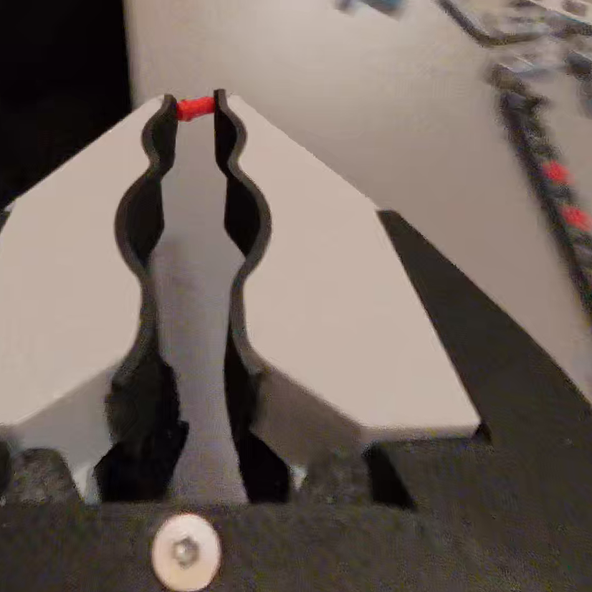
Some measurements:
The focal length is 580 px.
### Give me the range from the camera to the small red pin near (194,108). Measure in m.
Roughly 0.14 m.

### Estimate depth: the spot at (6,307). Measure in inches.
3 in or so.

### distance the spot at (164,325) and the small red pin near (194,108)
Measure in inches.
approx 3 in

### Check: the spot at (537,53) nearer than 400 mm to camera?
yes

